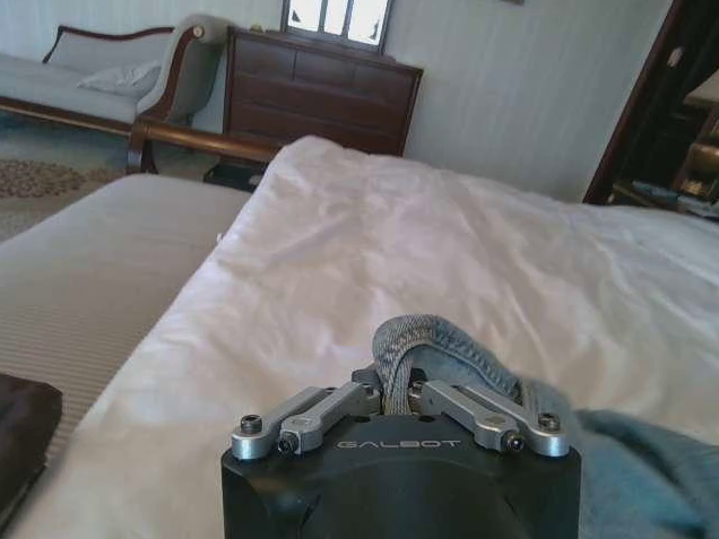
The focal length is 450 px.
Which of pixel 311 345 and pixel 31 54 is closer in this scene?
pixel 311 345

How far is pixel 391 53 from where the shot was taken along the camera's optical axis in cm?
306.6

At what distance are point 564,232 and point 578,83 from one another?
101.75 inches

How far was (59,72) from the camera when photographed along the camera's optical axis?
8.859 ft

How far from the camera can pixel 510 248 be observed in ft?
3.047

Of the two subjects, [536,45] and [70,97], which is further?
[536,45]

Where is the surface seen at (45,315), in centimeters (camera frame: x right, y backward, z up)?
(-50.9, -71.9, -7.5)

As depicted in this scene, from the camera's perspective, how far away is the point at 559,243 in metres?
1.050

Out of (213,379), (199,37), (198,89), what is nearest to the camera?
(213,379)

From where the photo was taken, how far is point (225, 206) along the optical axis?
1247 mm

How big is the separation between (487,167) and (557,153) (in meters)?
0.537

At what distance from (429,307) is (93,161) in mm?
2677

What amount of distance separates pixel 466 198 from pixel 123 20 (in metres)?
2.897

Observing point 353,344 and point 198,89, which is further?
point 198,89

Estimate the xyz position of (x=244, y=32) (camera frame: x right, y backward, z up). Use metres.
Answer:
(-0.659, -2.564, 1.364)

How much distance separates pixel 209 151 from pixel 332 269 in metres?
0.943

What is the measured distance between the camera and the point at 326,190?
3.236 feet

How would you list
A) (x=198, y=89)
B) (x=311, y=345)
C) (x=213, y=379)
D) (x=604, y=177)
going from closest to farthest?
(x=213, y=379), (x=311, y=345), (x=198, y=89), (x=604, y=177)

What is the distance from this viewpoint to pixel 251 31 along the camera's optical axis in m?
2.593

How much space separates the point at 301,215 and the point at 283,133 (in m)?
2.154

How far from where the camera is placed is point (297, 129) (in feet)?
9.177

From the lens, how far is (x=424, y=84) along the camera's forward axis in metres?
3.156

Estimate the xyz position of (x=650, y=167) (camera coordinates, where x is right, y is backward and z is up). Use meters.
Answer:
(2.125, -3.233, 0.743)
